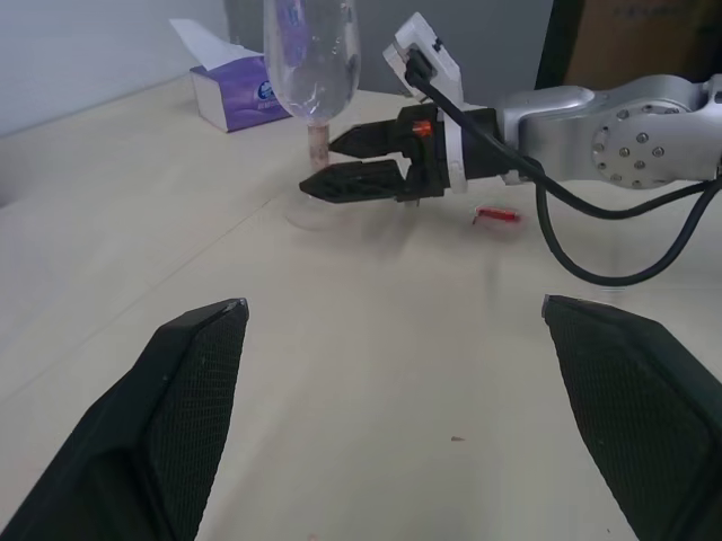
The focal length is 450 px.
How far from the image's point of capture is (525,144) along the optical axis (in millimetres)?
281

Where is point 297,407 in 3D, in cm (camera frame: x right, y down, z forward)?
(-3.4, 7.2, 24.0)

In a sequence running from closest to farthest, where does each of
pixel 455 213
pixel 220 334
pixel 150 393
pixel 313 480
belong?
pixel 150 393
pixel 220 334
pixel 313 480
pixel 455 213

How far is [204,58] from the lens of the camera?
554 millimetres

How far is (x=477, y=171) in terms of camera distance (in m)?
0.295

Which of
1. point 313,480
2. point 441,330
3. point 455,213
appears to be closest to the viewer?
point 313,480

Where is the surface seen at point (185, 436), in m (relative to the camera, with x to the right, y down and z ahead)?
(-0.027, 0.025, 0.069)

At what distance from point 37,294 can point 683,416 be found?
1.221ft

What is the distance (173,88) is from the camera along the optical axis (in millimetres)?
717

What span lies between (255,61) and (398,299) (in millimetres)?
416

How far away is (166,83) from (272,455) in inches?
28.22

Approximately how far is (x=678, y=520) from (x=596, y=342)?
0.029 m

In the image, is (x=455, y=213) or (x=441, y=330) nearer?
(x=441, y=330)

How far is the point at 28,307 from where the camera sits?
30.2 centimetres

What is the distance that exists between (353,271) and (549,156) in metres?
0.153

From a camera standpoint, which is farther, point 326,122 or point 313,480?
point 326,122

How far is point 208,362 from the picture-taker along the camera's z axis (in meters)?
0.079

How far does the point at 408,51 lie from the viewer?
26.8 cm

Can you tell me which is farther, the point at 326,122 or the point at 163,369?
the point at 326,122

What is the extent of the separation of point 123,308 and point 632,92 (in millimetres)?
345

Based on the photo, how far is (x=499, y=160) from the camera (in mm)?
282

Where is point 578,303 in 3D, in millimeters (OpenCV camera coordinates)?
(44, 6, 90)

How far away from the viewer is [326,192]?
33.1cm
